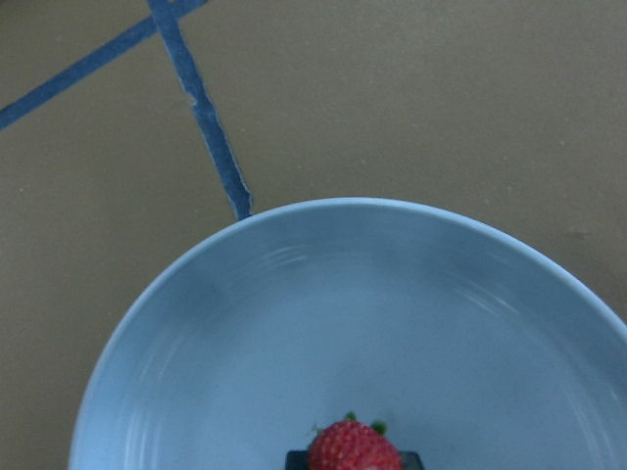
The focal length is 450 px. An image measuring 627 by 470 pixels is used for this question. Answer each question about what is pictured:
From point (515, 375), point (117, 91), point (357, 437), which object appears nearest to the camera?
point (357, 437)

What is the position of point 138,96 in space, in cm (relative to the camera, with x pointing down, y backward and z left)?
(-6.3, -20.7, 8.0)

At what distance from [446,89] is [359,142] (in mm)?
38

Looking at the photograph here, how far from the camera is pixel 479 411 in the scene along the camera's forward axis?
15.4 cm

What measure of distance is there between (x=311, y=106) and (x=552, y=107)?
91 mm

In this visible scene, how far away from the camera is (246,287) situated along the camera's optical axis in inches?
6.71

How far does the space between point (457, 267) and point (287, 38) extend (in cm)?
11.8

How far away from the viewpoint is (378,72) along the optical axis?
18.1 cm

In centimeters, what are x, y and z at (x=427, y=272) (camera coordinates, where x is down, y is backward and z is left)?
(1.4, -15.9, -4.0)

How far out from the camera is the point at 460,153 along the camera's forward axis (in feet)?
0.56

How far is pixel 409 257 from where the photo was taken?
0.16 meters

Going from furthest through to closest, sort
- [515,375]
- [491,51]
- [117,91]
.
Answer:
1. [117,91]
2. [491,51]
3. [515,375]

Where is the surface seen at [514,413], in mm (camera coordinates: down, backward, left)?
(60, -151, -67)

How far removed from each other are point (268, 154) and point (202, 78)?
4.8 cm

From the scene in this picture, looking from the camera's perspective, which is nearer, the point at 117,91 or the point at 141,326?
the point at 141,326

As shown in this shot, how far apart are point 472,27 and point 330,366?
14.0 centimetres

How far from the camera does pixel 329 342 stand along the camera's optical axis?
6.61 inches

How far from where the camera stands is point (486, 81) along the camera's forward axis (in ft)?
0.56

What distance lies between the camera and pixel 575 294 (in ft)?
0.43

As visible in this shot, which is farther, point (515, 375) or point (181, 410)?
point (181, 410)

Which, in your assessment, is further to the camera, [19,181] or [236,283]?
[19,181]

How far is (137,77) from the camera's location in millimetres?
208
